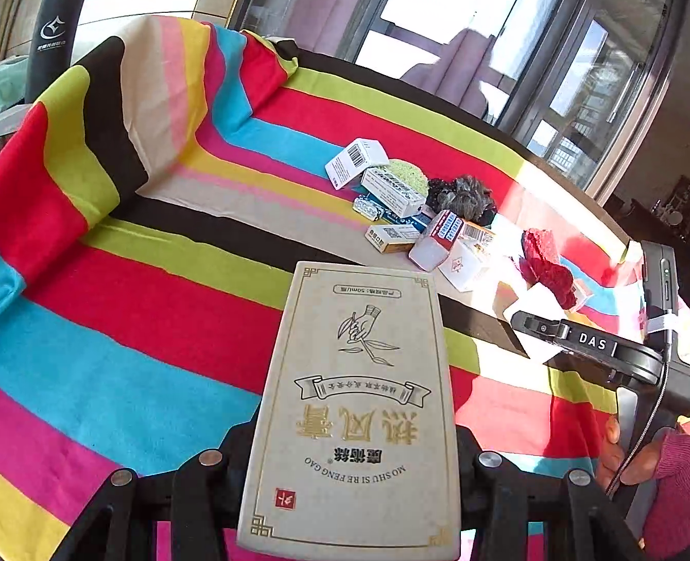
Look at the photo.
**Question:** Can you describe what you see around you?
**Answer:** A brightly striped cloth covers the surface in front of me, with a pale box printed with Chinese characters close to my camera. Further back is a pile of small boxes and other items, including something dark and fuzzy and something red. There are windows behind, and on the right a hand is near a black device marked DAS.

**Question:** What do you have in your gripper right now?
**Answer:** I'm holding a cream-coloured box with gold Chinese lettering.

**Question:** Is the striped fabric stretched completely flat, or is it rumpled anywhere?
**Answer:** Rumpled in places

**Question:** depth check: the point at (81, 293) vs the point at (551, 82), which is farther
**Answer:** point at (551, 82)

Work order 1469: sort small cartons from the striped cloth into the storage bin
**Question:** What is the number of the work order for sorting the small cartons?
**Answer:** The work order number is 1469.

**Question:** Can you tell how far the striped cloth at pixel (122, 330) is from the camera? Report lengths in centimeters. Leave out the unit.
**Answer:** 15.0

